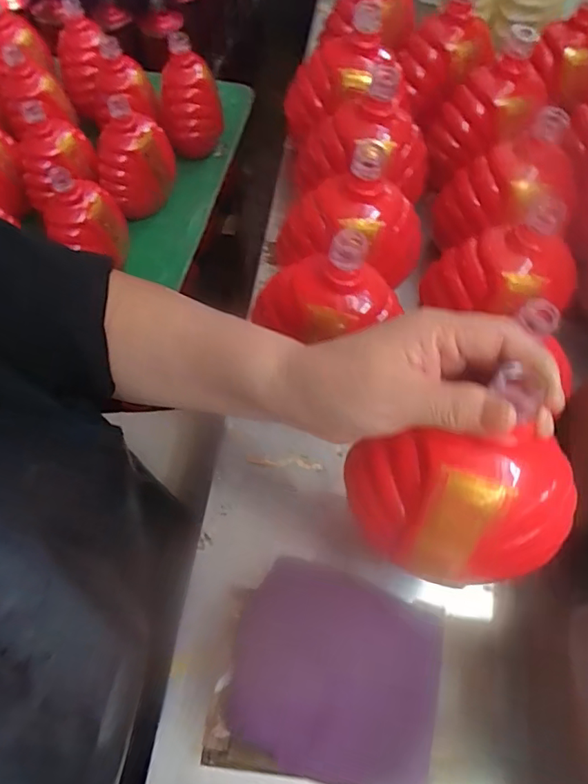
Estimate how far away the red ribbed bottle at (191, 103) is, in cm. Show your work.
Endpoints: (175, 32), (200, 159)
True size ~ 19.6 cm
Apparent size = sqrt((200 - 175)**2 + (159 - 32)**2) = 129 px
Focal length ~ 540 px
Distance = focal length * true size / apparent size = 540 * 19.6 / 129 = 82.0 cm
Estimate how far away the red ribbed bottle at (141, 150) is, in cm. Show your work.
Endpoints: (123, 96), (130, 220)
True size ~ 17.2 cm
Apparent size = sqrt((130 - 123)**2 + (220 - 96)**2) = 124 px
Distance = focal length * true size / apparent size = 540 * 17.2 / 124 = 74.9 cm
